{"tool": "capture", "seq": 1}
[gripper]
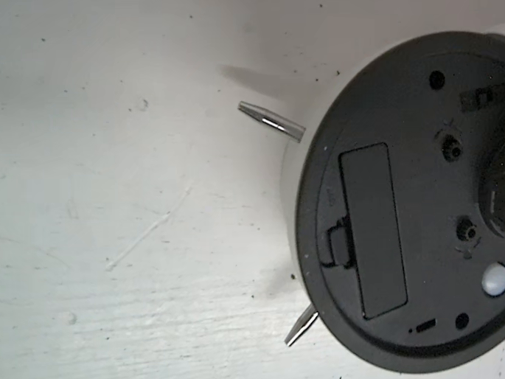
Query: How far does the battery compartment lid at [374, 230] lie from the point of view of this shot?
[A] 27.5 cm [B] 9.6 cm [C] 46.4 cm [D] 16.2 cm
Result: D
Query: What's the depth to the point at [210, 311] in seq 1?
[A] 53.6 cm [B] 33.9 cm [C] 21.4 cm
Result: C
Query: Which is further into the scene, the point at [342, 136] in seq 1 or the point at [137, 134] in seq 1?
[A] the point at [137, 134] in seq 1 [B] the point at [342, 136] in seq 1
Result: A
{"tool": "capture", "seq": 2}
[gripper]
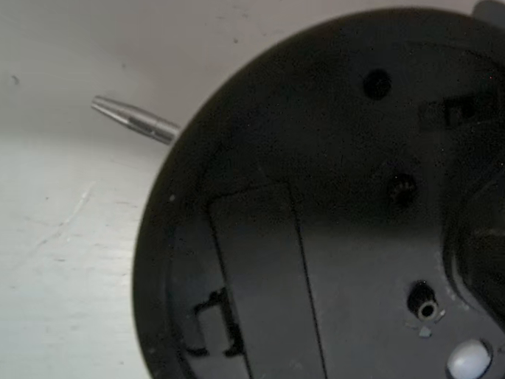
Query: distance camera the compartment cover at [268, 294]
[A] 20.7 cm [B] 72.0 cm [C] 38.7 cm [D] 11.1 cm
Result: D
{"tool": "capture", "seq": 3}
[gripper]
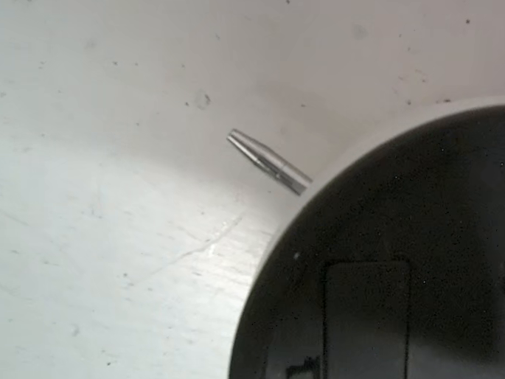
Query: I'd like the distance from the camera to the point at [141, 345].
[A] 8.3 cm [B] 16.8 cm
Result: B
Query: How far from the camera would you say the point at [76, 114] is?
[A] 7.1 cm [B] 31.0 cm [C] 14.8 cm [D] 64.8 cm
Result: C
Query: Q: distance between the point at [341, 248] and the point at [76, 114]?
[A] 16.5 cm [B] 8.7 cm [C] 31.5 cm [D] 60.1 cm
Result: B
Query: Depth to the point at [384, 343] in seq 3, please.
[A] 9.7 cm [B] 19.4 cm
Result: A
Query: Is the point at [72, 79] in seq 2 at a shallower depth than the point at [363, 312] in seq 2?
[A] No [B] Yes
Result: A
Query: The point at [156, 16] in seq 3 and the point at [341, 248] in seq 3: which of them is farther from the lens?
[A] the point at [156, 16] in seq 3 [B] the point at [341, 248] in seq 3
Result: A
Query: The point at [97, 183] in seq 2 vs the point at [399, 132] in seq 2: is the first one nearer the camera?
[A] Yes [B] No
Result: B
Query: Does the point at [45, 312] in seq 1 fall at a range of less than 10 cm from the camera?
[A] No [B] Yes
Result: A
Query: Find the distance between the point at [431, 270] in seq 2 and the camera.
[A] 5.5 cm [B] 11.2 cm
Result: B
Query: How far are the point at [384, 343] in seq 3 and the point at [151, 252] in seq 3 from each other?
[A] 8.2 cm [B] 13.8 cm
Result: A
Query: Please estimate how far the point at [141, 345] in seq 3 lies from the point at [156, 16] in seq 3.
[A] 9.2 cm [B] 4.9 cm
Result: A
